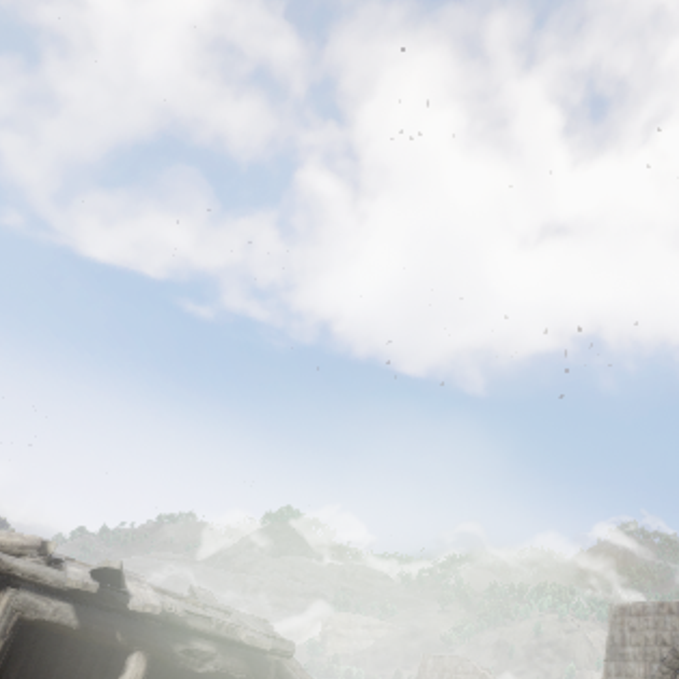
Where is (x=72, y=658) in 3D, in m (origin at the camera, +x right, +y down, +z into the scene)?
(-4.95, 6.34, 13.78)

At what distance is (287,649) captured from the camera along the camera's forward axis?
42.5ft

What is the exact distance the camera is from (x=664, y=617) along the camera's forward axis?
658 inches

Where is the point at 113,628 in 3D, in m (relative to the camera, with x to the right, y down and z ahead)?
(-3.72, 5.12, 12.19)

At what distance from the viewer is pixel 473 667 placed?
46166 mm

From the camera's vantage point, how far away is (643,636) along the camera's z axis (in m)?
17.2

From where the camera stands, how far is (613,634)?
1830cm

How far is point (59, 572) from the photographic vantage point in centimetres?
1218

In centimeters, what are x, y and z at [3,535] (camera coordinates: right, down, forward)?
(-541, 347, 1236)

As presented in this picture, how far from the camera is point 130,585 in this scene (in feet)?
42.4

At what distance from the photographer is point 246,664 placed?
41.8 ft

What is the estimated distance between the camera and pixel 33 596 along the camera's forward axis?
39.4 ft
